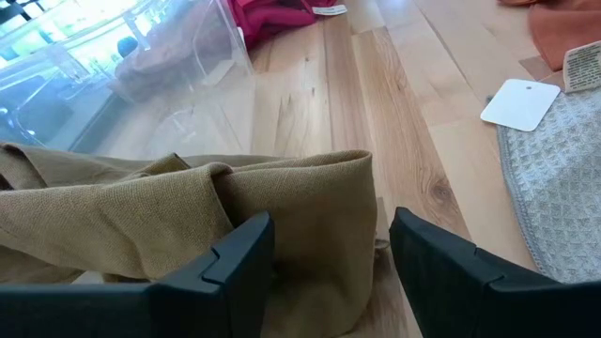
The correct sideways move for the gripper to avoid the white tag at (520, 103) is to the left.
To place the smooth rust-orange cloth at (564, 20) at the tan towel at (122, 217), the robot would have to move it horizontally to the left in the image.
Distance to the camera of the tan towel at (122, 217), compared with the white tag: closer.
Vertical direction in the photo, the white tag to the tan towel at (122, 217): down.
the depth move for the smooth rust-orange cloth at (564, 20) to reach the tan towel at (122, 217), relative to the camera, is closer
